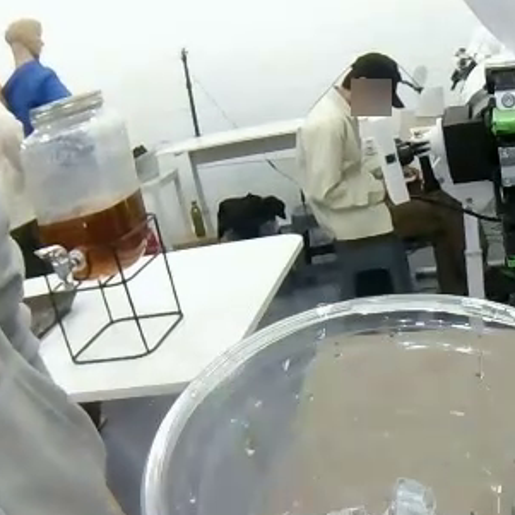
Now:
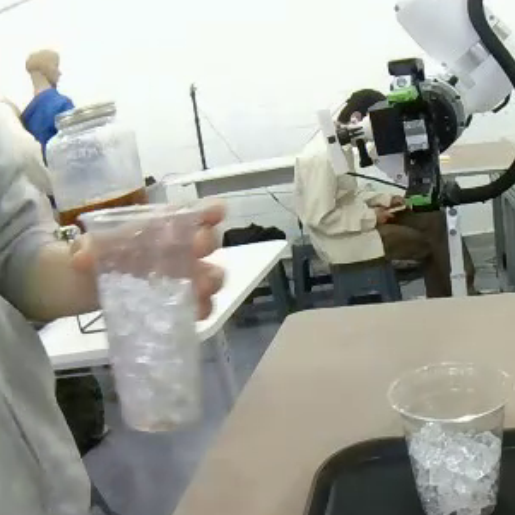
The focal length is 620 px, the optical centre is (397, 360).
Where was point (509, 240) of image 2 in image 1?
out of view
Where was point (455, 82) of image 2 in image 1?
out of view
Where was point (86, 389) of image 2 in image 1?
hidden
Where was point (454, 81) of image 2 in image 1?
out of view
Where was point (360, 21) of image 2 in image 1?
out of view
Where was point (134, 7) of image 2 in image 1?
out of view
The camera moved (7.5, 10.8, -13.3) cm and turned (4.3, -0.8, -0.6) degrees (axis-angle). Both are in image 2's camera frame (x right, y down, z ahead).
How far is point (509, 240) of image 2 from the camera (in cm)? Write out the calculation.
Same point in image 1: out of view, so can't triangulate
Depth ≈ 264.8 cm
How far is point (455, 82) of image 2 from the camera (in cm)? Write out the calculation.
Same point in image 1: out of view, so can't triangulate
Depth ≈ 65.4 cm
